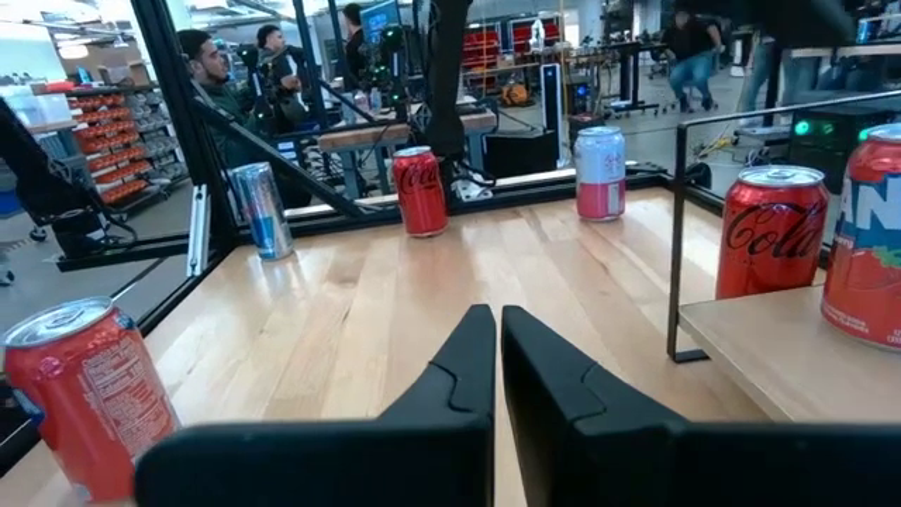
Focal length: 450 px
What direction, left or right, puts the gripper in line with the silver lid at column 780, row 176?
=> For the silver lid at column 780, row 176, it's right.
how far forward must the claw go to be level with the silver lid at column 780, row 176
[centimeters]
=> 23.3 cm or so.
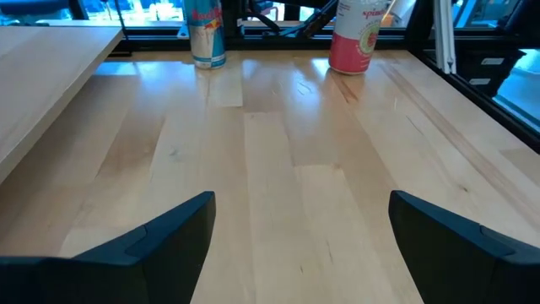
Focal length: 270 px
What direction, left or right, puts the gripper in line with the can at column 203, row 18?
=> For the can at column 203, row 18, it's left.
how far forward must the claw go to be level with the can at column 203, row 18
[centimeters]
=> 32.6 cm or so.
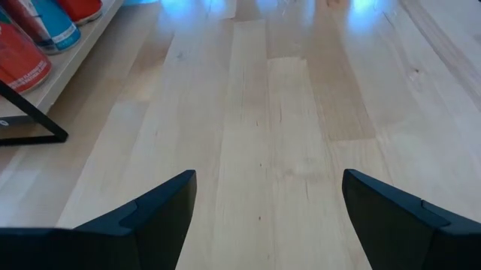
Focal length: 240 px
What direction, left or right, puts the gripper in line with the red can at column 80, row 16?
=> For the red can at column 80, row 16, it's left.
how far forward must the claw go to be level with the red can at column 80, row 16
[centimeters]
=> 24.8 cm or so.
